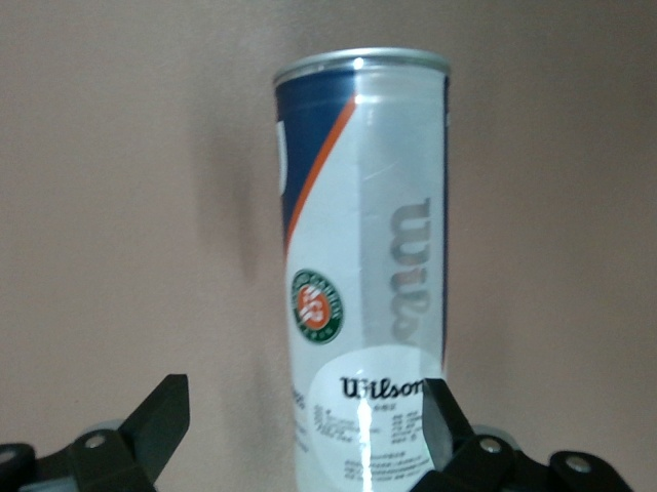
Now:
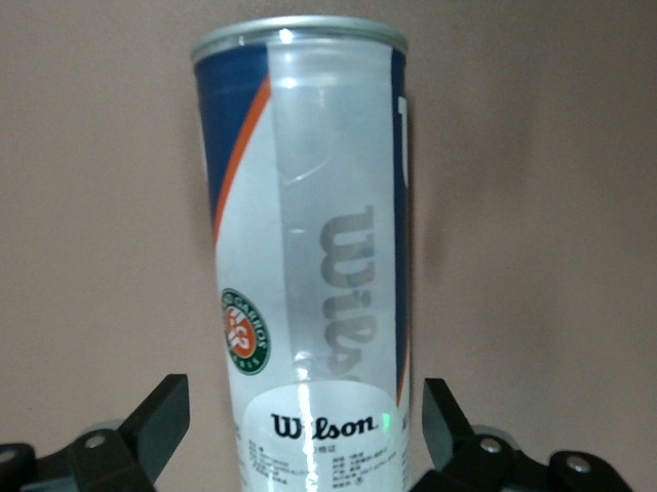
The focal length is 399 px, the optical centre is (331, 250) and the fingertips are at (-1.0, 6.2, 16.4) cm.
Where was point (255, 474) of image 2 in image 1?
[319, 437]
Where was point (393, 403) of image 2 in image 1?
[439, 368]
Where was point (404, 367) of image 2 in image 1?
[447, 337]
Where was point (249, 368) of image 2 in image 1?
[321, 338]
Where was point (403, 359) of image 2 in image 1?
[447, 330]
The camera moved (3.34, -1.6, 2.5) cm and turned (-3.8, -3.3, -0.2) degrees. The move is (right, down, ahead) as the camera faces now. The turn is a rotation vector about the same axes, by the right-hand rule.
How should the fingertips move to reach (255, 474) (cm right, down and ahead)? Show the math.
Match in image 1: (319, 437)
Lens distortion: small
Without the rotation = (319, 437) rotated by (3.8, 3.3, 0.2) degrees = (341, 406)
Shift in x = 341 - 255 = 86 px
Pixels from centre = 341 - 331 = 10 px
Depth = (focal length * move right - pixels from centre * move ahead) / shift = (399 * 3.34 - 10 * 2.5) / 86 = (1332.66 - 25) / 86 = 1307.66 / 86 = 15.2 cm
Right of the camera = (x - centre x) * depth / focal length = (255 - 331) * 15.2 / 399 = -2.9 cm
Down from the camera = (y - centre y) * depth / focal length = (474 - 250) * 15.2 / 399 = 8.5 cm
From the fingertips = (right, down, depth) - fingertips = (-2.9, 8.5, 15.2) - (-1.0, 6.2, 16.4) = (-1.9, 2.3, -1.2) cm
Is that point where the fingertips would close? no
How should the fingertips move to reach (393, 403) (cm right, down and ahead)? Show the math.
Match in image 1: (439, 368)
Lens distortion: small
Without the rotation = (439, 368) rotated by (3.8, 3.3, 0.2) degrees = (462, 342)
Shift in x = 462 - 393 = 69 px
Pixels from centre = 462 - 331 = 131 px
Depth = (focal length * move right - pixels from centre * move ahead) / shift = (399 * 3.34 - 131 * 2.5) / 69 = (1332.66 - 327.5) / 69 = 1005.16 / 69 = 14.6 cm
Right of the camera = (x - centre x) * depth / focal length = (393 - 331) * 14.6 / 399 = 2.3 cm
Down from the camera = (y - centre y) * depth / focal length = (403 - 250) * 14.6 / 399 = 5.6 cm
From the fingertips = (right, down, depth) - fingertips = (2.3, 5.6, 14.6) - (-1.0, 6.2, 16.4) = (3.3, -0.6, -1.8) cm
Is that point where the fingertips would close? maybe
